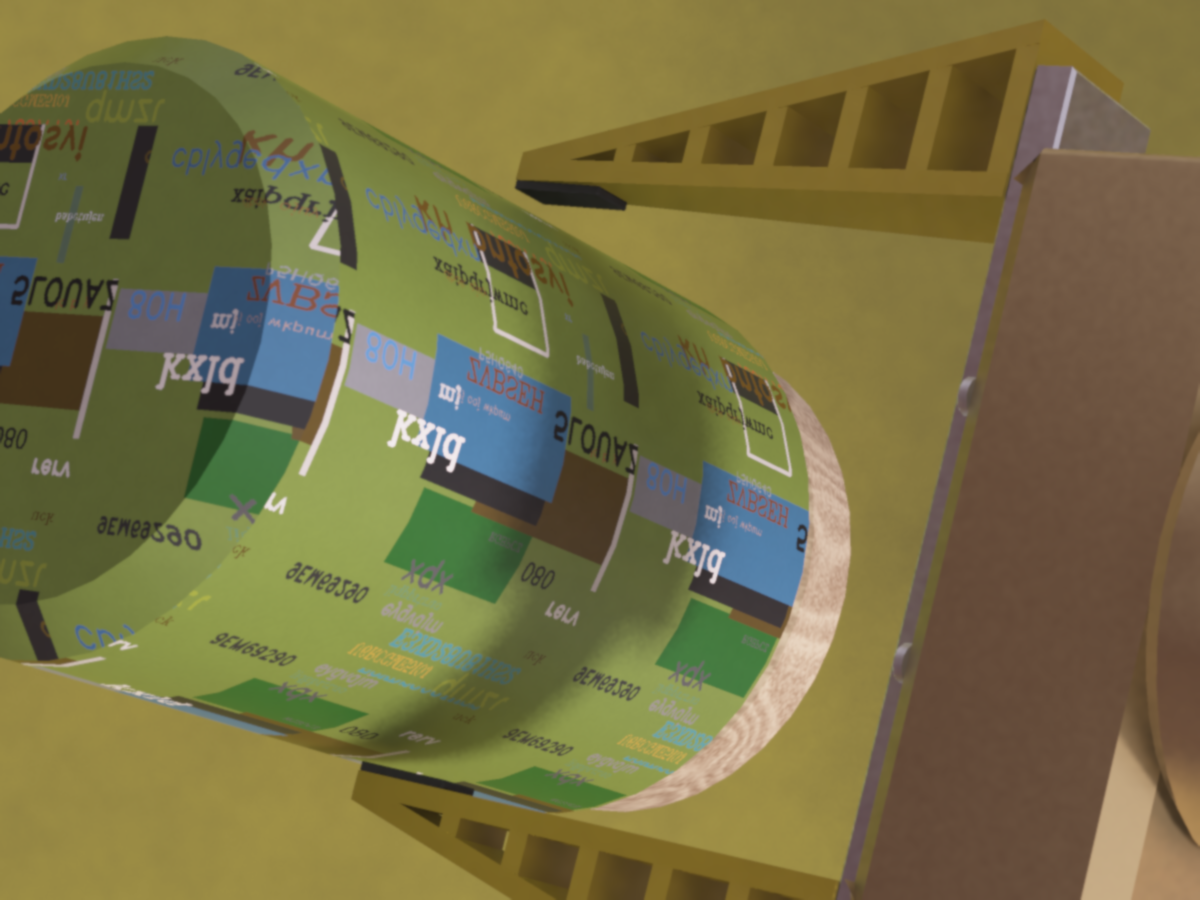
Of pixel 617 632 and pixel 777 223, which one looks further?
pixel 777 223

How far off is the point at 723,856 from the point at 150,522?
0.274 feet

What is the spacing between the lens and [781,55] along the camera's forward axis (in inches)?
68.86

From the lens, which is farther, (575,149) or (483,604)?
(575,149)

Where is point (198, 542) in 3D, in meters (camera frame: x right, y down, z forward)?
(-0.050, 0.011, 0.381)

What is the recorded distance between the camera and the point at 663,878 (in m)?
0.40

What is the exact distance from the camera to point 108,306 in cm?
39.7

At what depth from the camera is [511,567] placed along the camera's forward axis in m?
0.42

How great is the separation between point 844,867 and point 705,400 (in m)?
0.10

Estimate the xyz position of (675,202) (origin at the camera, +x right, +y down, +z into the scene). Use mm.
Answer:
(11, -35, 439)

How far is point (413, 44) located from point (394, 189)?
1360 mm

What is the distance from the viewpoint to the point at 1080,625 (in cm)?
35.7

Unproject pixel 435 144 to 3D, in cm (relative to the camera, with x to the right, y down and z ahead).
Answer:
(-9.2, -17.1, 172.7)

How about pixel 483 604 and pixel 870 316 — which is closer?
pixel 483 604

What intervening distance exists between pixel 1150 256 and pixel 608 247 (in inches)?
53.13

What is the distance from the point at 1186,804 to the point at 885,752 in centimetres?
4.4

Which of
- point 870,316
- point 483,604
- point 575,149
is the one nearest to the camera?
point 483,604

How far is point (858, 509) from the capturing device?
5.468 ft

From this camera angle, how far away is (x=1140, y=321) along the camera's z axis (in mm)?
364

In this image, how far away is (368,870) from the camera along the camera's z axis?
62.99 inches

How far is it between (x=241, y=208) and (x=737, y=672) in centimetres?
11.8

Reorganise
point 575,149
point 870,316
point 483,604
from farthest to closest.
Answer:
1. point 870,316
2. point 575,149
3. point 483,604

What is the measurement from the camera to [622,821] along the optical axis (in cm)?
161.1
